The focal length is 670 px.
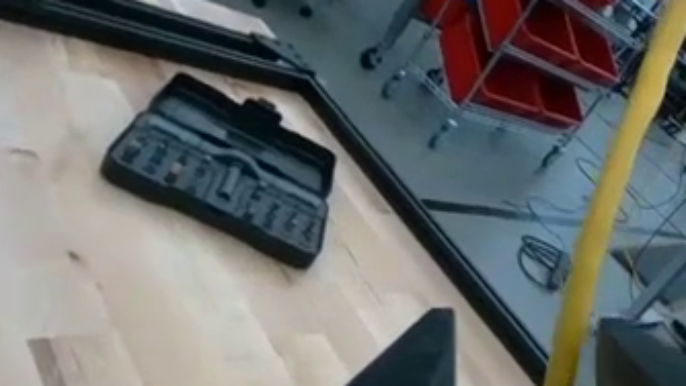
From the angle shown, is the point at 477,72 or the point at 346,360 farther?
the point at 477,72

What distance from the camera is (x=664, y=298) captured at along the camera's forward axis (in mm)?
2934

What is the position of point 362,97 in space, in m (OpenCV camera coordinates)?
(0.103, -0.450, 3.213)

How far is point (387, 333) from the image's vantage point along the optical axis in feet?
1.610

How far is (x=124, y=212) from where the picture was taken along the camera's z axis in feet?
1.508

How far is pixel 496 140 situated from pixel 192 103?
3.373m

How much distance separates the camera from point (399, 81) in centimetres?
352.6

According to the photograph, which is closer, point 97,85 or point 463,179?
point 97,85

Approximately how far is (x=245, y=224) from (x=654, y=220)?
12.591 feet

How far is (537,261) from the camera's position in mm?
2738

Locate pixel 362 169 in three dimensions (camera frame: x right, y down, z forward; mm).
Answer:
(22, -24, 696)

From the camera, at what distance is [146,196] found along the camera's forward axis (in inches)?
18.82

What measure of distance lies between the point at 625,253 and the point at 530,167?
75.2 cm

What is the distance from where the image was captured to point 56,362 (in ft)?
1.125

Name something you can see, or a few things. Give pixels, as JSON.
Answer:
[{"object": "strand", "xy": [598, 245]}]

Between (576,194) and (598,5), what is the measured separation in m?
1.170

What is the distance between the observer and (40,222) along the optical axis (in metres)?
0.414

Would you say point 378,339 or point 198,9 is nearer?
point 378,339
